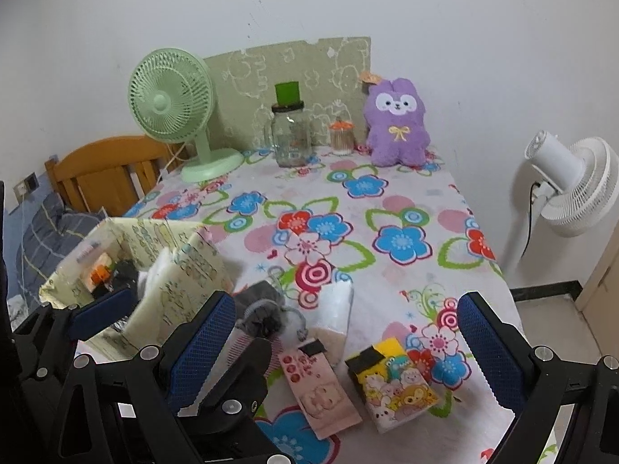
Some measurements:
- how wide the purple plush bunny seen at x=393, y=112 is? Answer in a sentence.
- The span of the purple plush bunny seen at x=393, y=112 from edge to edge is 12.1 cm.
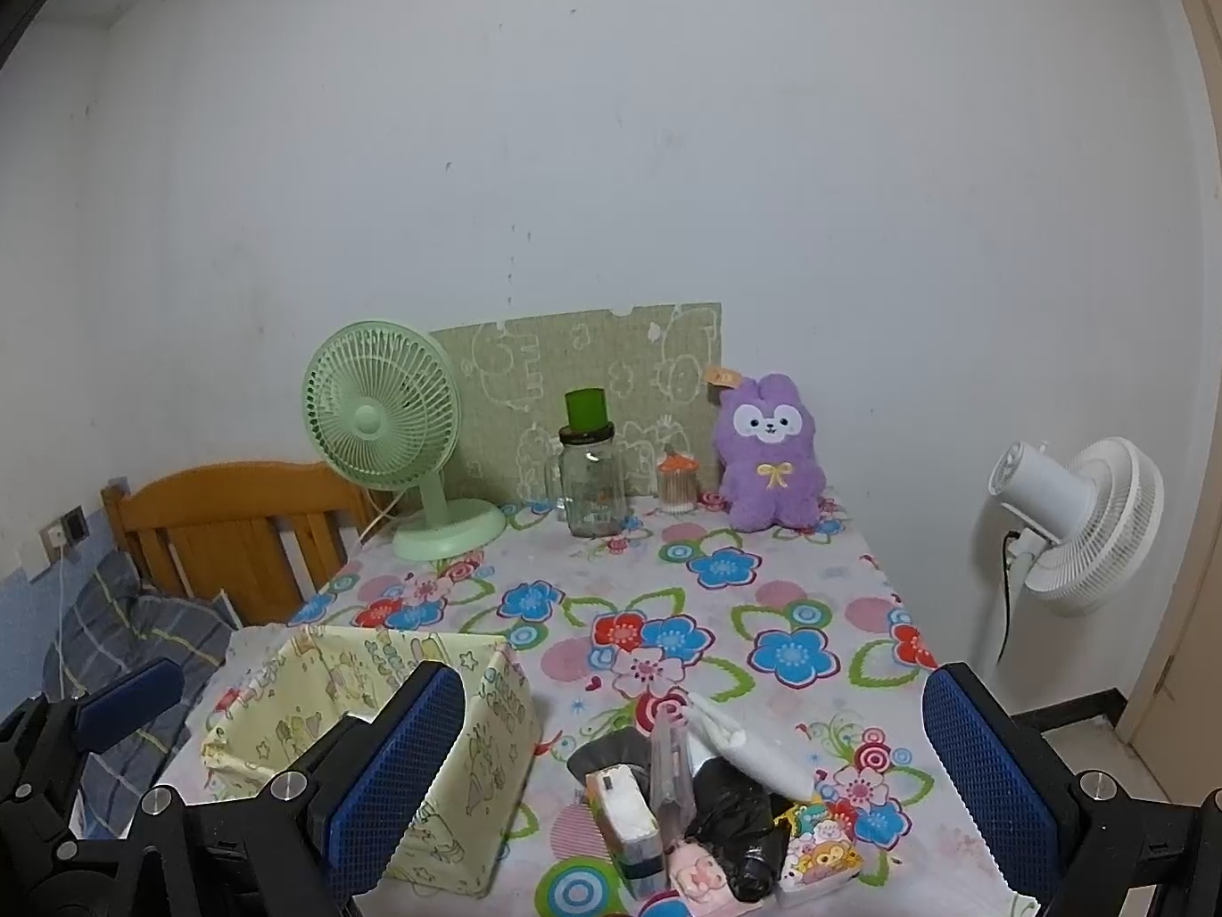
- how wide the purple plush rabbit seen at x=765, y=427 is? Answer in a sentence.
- The span of the purple plush rabbit seen at x=765, y=427 from edge to edge is 12.3 cm.
